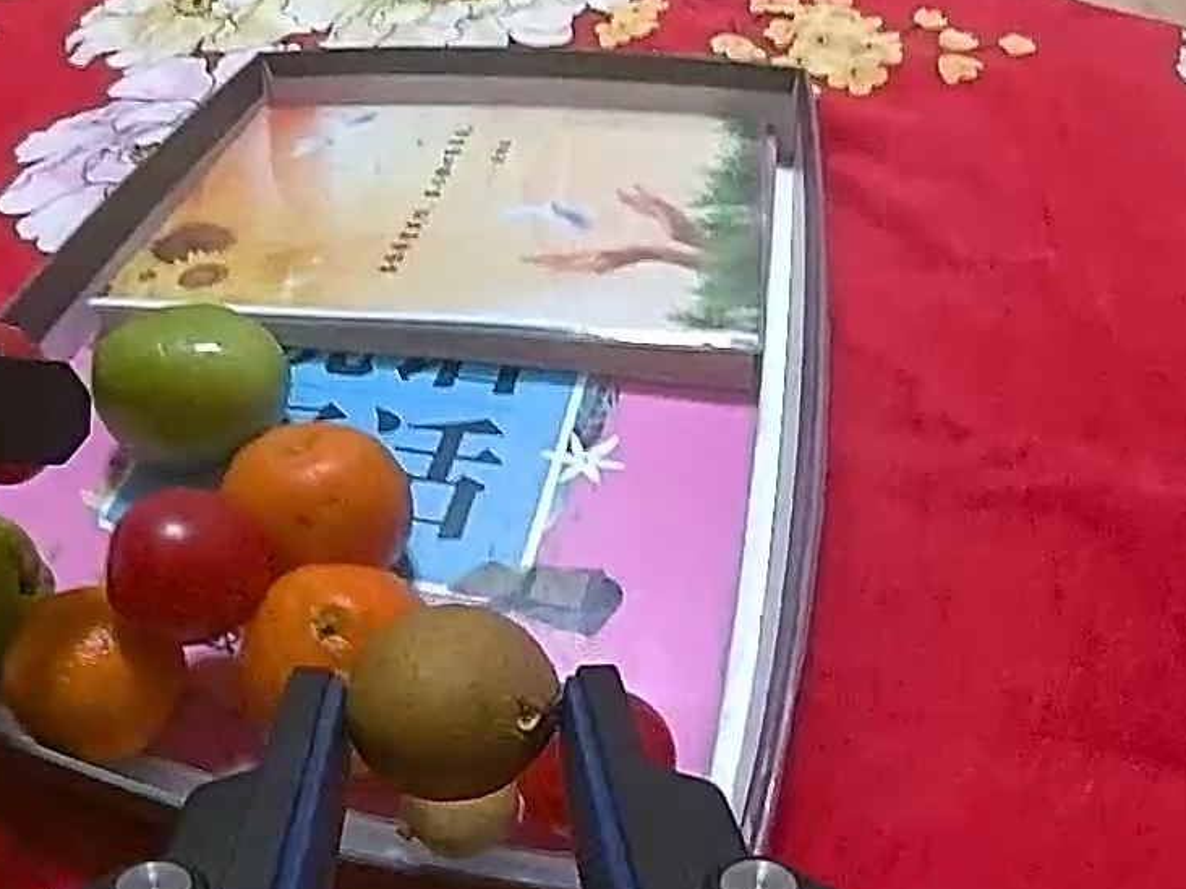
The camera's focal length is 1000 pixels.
**If this photo were converted to a disparity image with closer points shown lighter, which would be darker, the small brownish-green round fruit at 457,831 or the brownish-green round kiwi-like fruit at 449,698?
A) the small brownish-green round fruit
B) the brownish-green round kiwi-like fruit**
A) the small brownish-green round fruit

**If the two objects were actually the same size, which would look smaller in the image, the brownish-green round kiwi-like fruit at 449,698 or the small brownish-green round fruit at 457,831?
A) the brownish-green round kiwi-like fruit
B) the small brownish-green round fruit**
B) the small brownish-green round fruit

